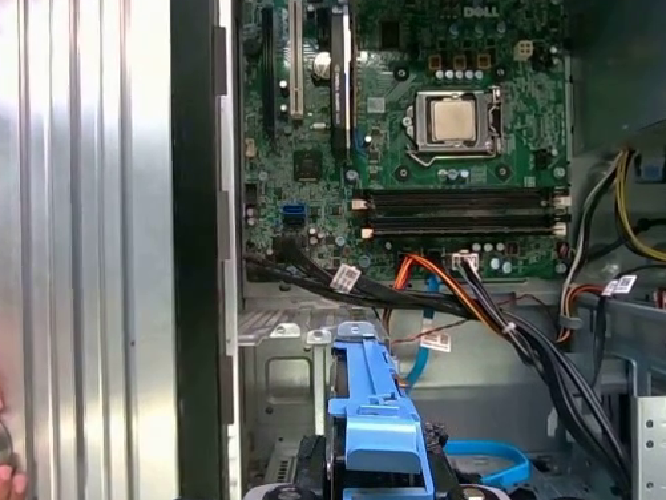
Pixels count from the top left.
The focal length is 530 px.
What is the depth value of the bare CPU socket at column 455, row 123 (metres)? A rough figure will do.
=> 0.39 m, roughly.
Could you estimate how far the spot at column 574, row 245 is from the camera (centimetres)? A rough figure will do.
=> The spot at column 574, row 245 sits about 40 cm away.
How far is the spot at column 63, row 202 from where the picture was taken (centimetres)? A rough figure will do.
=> 41 cm from the camera.
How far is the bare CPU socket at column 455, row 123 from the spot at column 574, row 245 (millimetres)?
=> It comes to 130 mm.
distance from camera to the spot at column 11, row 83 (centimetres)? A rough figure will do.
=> The camera is 41 cm from the spot at column 11, row 83.
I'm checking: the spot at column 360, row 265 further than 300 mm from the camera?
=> Yes
